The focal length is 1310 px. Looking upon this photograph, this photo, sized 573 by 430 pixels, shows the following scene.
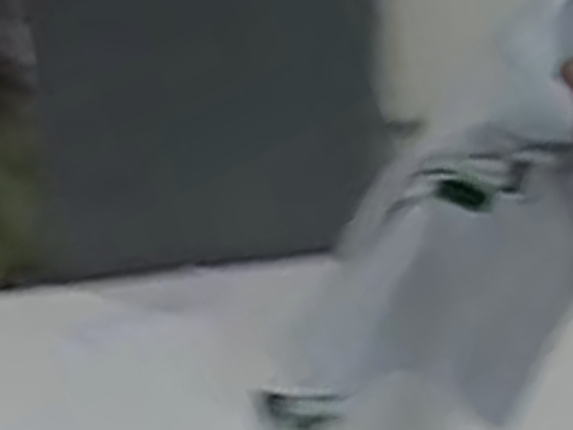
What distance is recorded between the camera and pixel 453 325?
1.657ft

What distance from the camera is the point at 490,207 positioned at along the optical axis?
49.0cm

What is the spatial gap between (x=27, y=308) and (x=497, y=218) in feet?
2.763

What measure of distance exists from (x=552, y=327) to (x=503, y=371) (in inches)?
1.01

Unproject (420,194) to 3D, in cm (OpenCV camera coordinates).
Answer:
(5.1, -0.8, 49.4)

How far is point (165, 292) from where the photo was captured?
4.056 feet

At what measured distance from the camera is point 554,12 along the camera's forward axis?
1.701 ft

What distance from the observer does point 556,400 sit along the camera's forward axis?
0.813 meters

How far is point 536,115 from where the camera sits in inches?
18.38

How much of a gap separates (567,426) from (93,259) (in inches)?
23.44

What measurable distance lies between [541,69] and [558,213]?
5.8cm

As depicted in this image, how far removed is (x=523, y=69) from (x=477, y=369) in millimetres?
119

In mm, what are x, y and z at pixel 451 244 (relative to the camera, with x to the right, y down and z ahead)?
(63, 11, 497)

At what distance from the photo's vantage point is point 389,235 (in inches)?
20.00

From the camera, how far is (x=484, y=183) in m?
0.487

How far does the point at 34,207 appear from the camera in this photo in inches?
50.64

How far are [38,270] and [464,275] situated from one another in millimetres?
888

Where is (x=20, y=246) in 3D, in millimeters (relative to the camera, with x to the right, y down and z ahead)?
(-264, 32, 1327)
